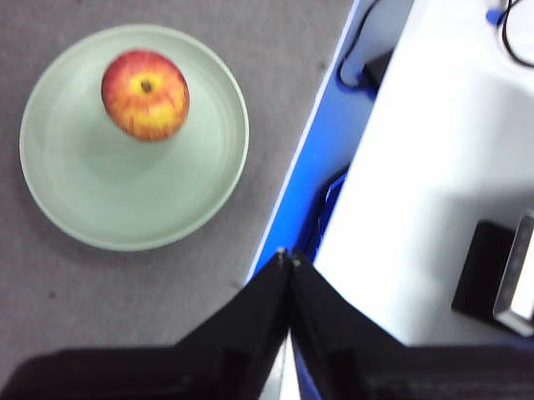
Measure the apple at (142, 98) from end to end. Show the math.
Actual span ~ 7.1 cm
Endpoints: (118, 126), (173, 63)
Span in the image = sqrt((173 - 118)**2 + (126 - 63)**2) = 84 px
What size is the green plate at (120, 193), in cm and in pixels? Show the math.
Actual span ~ 20.2 cm
Endpoints: (27, 183), (240, 92)
Span in the image = sqrt((240 - 27)**2 + (183 - 92)**2) = 232 px
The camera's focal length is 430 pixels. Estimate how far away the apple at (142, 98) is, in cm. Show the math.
Distance = focal length * actual span / span in the image = 430 * 7.1 / 84 = 36.3 cm
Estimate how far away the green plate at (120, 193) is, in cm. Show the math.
Distance = focal length * actual span / span in the image = 430 * 20.2 / 232 = 37.4 cm
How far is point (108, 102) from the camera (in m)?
0.362
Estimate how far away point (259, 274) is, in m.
0.110
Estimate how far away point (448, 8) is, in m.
0.432
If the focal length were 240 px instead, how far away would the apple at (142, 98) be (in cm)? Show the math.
Distance = focal length * actual span / span in the image = 240 * 7.1 / 84 = 20.3 cm
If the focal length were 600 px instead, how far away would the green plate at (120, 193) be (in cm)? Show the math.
Distance = focal length * actual span / span in the image = 600 * 20.2 / 232 = 52.2 cm
